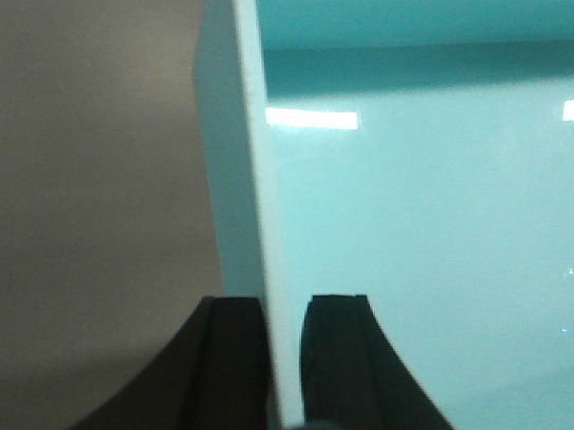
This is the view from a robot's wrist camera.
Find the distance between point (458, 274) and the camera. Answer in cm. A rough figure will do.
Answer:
23 centimeters
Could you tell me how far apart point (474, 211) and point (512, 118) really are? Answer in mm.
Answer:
51 millimeters
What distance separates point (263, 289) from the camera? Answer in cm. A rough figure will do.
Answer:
10 centimeters
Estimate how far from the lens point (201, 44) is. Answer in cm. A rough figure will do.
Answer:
18 centimeters
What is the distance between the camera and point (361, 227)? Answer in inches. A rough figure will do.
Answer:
9 inches
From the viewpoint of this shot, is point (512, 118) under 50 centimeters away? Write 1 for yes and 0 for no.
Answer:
1
